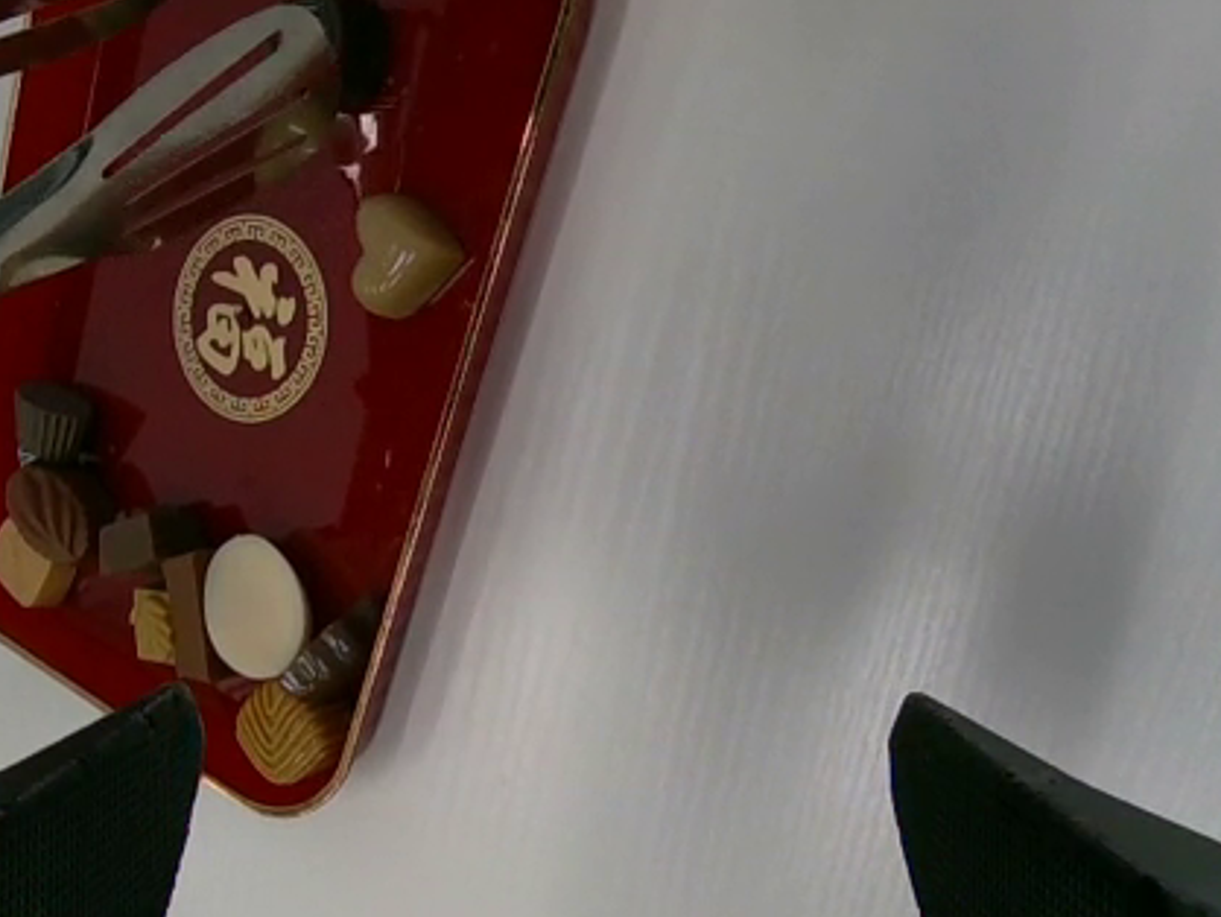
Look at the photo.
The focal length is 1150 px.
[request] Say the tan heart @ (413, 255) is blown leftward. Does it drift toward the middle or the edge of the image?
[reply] the edge
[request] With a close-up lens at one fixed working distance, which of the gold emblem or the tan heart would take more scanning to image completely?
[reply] the gold emblem
